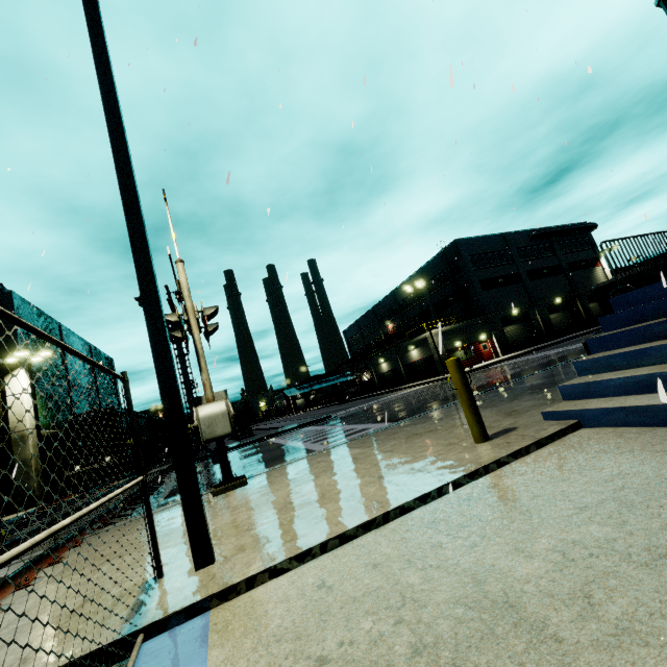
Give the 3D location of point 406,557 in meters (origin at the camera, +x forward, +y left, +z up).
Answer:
(2.46, -0.54, -1.65)

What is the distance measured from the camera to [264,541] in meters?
3.35

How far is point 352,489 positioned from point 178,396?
239 centimetres

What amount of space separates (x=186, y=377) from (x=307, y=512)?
21.2 meters

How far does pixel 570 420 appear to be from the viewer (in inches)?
170

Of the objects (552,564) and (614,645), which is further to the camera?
(552,564)

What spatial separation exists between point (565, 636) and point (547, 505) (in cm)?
130

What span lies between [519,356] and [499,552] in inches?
1295

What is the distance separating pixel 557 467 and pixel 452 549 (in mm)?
1602

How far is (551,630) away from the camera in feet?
4.91

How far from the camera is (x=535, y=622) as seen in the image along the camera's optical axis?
1.56 metres

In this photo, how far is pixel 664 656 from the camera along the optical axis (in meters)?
1.25

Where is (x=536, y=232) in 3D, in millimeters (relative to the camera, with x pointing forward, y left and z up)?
(44125, -26820, 13306)

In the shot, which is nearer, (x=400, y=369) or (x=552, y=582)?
(x=552, y=582)

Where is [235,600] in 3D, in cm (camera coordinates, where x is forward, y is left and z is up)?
(258, 76, -207)

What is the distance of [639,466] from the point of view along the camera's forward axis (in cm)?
276

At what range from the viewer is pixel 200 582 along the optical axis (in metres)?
2.86

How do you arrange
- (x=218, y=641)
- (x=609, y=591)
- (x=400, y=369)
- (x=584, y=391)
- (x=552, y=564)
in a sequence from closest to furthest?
(x=609, y=591) < (x=552, y=564) < (x=218, y=641) < (x=584, y=391) < (x=400, y=369)

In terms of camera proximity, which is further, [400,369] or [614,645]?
[400,369]

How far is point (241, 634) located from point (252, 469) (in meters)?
9.04

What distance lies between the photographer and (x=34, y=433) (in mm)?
22719

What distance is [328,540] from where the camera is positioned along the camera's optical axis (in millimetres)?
2941

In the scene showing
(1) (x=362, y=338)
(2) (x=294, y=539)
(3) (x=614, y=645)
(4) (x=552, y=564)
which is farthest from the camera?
(1) (x=362, y=338)
